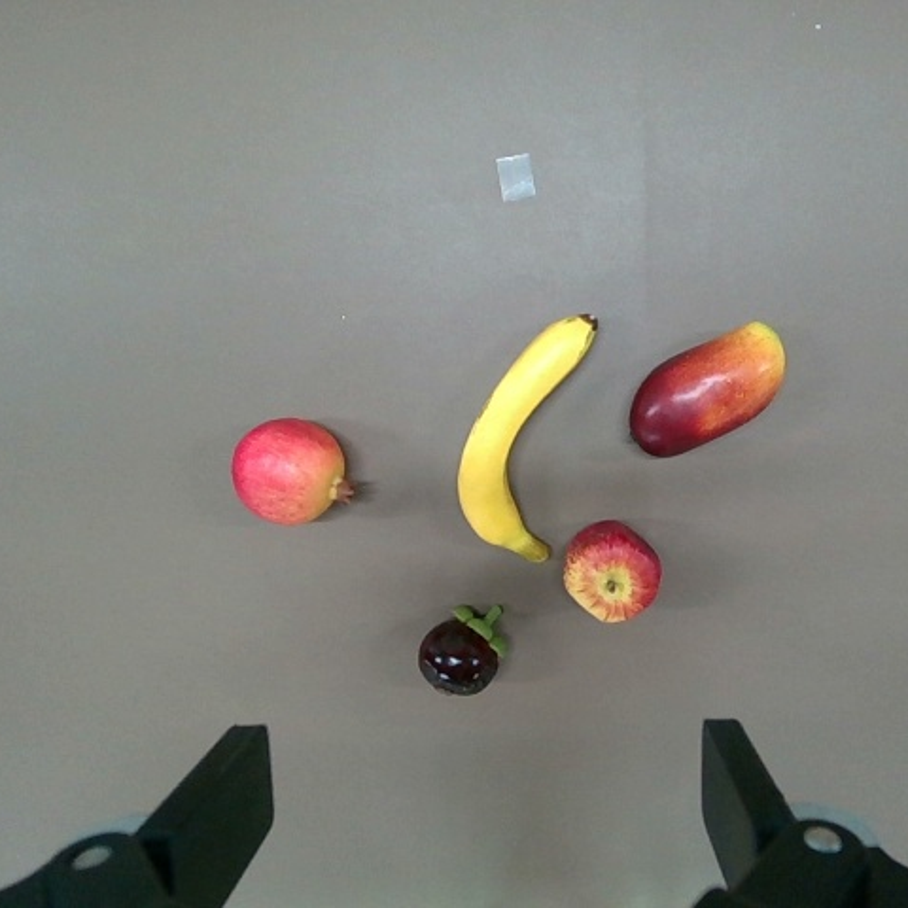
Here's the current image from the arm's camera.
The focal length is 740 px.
**Question:** wrist camera vertical offset from the gripper axis to the banana at (x=502, y=445)
I need it in centimetres.
**Answer:** 4.2 cm up relative to the gripper axis.

**Question:** End effector frame, image vertical: up or down toward the smooth pinkish-red round fruit at (x=292, y=470)?
**Answer:** It has to go up to point at the smooth pinkish-red round fruit at (x=292, y=470).

**Question:** Relative to my fingertips, how far to the side is the apple at (x=610, y=572) (centimetres)?
**Answer:** Something like 6.1 cm right.

**Question:** Which way and how far, horizontally and vertically, to line the fingers up with the red-and-yellow mango-like fruit at (x=710, y=388) (centimetres)?
**Answer:** Slide 12.6 cm right and 8.2 cm up.

**Question:** Tell me the distance from the viewpoint to the smooth pinkish-red round fruit at (x=292, y=470). I need it in centimetres.
**Answer:** 50.5 cm.

**Question:** To grab the smooth pinkish-red round fruit at (x=292, y=470), do I steer left or right?
**Answer:** left

**Question:** The dark purple mangosteen at (x=460, y=653), left of the hand or right of it?
**Answer:** Left for the dark purple mangosteen at (x=460, y=653).

